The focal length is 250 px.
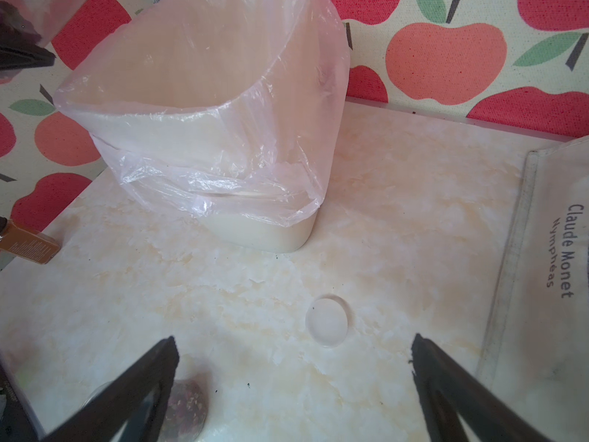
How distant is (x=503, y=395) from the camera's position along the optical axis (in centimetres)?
26.8

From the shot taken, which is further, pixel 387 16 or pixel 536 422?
pixel 387 16

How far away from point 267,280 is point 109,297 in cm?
28.3

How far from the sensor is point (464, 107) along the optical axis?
47.5 cm

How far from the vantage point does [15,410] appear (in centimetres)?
36.0

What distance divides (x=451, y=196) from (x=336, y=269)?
0.680 ft

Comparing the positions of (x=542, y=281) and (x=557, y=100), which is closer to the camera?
(x=542, y=281)

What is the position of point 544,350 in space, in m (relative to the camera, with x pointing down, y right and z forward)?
(0.122, 0.251, 0.253)

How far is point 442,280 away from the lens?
0.331m

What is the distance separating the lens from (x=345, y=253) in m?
0.375

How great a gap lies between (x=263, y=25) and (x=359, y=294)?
336 millimetres

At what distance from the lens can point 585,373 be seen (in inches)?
8.90

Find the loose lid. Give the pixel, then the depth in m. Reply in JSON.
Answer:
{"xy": [326, 325], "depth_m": 0.334}

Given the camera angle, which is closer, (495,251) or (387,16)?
(495,251)

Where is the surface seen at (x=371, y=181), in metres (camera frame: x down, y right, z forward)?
(-0.064, 0.133, 0.427)

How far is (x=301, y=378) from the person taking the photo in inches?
12.26

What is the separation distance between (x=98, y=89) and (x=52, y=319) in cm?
41.2

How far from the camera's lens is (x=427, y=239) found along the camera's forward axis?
36.0cm
